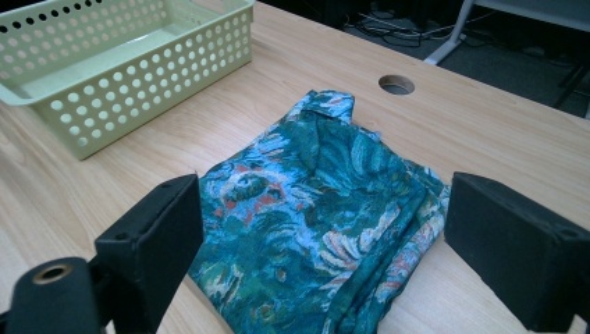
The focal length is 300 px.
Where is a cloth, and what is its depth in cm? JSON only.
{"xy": [324, 210], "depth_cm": 26.2}
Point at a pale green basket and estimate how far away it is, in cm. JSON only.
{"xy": [138, 73], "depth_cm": 31.6}
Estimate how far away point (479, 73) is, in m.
1.640
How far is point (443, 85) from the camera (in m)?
0.423
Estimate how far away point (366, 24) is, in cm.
200.8
